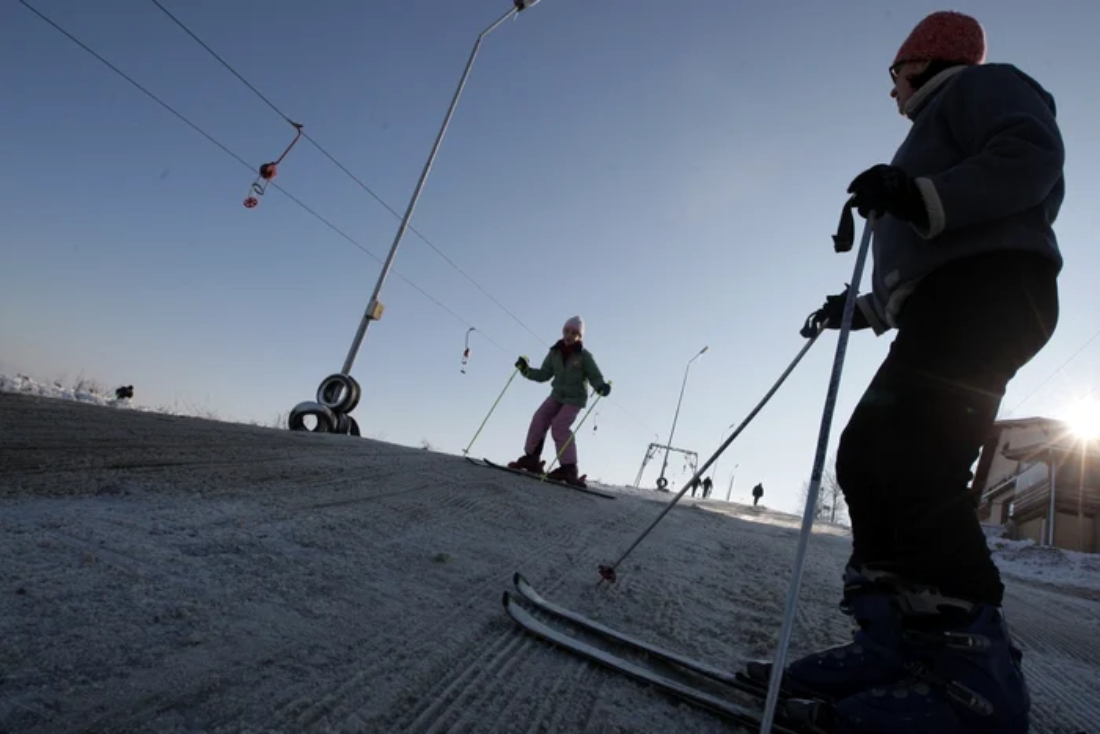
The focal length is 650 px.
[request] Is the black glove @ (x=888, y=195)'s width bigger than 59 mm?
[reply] Yes
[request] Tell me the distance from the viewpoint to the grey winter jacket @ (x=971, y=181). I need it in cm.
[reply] ~139.0 cm
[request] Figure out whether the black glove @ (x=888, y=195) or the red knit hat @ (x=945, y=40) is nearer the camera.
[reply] The black glove
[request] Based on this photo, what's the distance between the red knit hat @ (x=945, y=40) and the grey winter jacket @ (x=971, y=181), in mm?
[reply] ~602 mm
